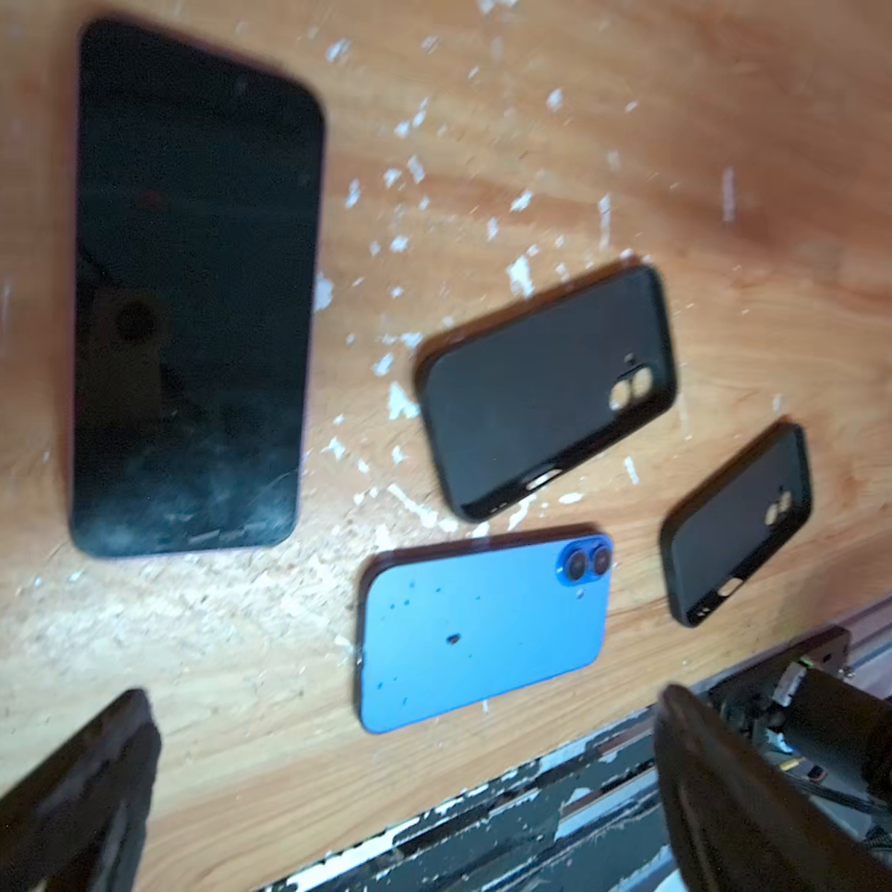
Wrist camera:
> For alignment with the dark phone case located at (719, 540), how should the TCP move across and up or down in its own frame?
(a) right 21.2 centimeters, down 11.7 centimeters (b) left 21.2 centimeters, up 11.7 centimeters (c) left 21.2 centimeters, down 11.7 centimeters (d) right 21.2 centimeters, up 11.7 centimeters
a
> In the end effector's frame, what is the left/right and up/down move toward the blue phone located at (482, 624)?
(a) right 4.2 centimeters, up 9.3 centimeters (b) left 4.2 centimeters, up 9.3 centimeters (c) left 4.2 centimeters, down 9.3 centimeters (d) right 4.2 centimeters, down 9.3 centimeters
d
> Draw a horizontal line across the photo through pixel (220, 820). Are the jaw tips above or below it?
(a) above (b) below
a
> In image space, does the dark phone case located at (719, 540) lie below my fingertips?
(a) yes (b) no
b
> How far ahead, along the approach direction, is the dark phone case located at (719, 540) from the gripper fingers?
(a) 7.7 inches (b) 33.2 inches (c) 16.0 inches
a
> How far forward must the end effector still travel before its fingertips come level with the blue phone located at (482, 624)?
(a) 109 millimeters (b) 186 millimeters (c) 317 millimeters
a
